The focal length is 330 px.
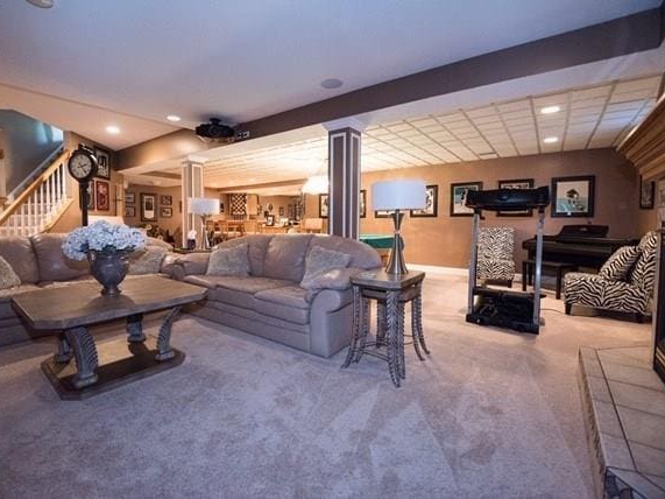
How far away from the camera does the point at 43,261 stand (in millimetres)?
3404

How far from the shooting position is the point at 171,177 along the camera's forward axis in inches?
353

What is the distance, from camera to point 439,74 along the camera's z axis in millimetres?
2947

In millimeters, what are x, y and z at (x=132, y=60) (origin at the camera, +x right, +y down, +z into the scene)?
(-1722, -1621, 2725)

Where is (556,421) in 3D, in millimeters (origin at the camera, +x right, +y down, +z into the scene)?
(1229, 948, 1840)

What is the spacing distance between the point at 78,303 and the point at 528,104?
15.1 ft

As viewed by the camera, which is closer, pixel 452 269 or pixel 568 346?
pixel 568 346

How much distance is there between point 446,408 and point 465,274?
17.9ft

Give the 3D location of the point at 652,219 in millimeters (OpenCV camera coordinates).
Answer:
(4648, -432, 4902)

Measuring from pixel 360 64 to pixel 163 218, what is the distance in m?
10.4

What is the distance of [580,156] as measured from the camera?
19.2 feet

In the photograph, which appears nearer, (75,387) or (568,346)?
(75,387)

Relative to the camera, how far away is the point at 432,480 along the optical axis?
1.39 metres

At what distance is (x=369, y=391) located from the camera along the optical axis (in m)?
2.12

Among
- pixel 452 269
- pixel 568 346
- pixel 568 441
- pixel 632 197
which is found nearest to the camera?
pixel 568 441

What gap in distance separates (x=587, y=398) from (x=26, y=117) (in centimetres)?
880

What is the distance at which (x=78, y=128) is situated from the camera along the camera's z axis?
5.24 metres

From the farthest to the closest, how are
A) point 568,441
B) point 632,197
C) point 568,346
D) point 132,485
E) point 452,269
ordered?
point 452,269 → point 632,197 → point 568,346 → point 568,441 → point 132,485

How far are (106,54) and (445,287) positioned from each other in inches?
211

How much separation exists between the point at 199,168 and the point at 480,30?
15.0ft

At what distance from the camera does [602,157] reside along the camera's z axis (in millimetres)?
5669

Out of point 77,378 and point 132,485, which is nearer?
point 132,485

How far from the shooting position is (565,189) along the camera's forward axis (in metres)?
6.02
